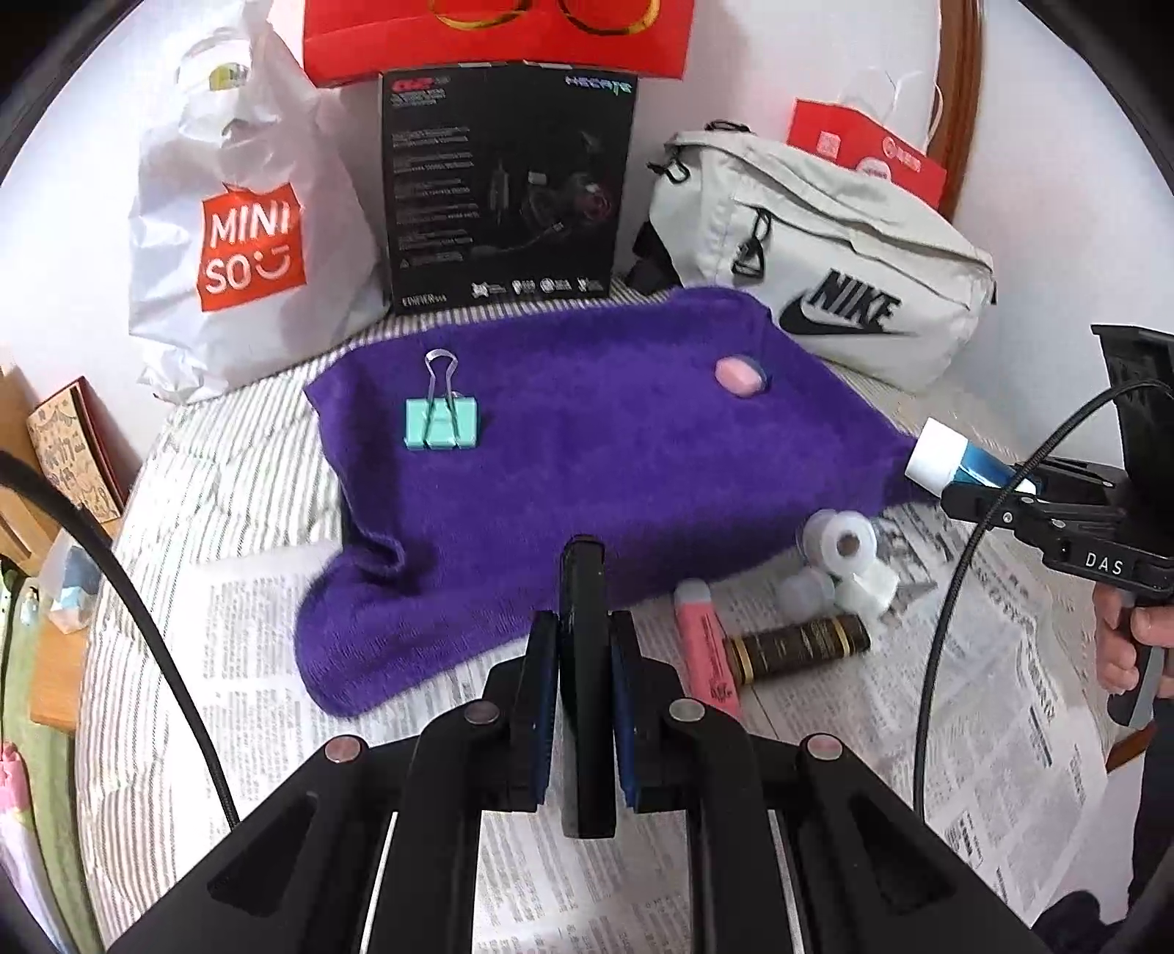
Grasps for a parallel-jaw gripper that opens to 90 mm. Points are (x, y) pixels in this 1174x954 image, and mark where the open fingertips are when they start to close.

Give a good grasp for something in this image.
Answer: [[393, 430], [495, 426]]

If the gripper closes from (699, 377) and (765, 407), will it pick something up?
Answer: No

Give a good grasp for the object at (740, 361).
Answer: [[701, 368], [777, 396]]

